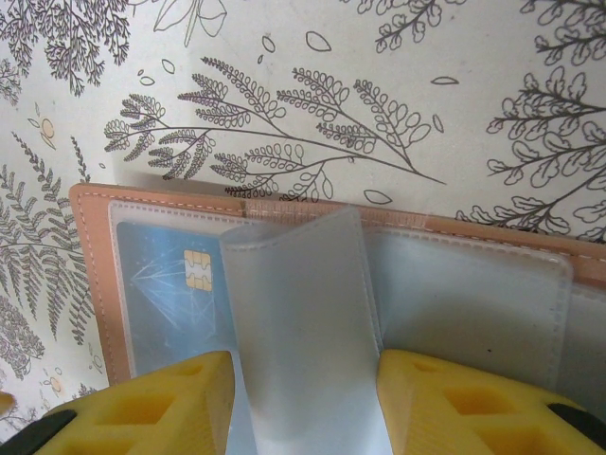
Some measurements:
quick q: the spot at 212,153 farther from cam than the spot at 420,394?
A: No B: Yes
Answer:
B: Yes
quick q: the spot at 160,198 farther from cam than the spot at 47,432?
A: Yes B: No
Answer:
A: Yes
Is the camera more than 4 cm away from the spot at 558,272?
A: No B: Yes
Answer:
B: Yes
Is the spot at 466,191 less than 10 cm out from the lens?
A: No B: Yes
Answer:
B: Yes
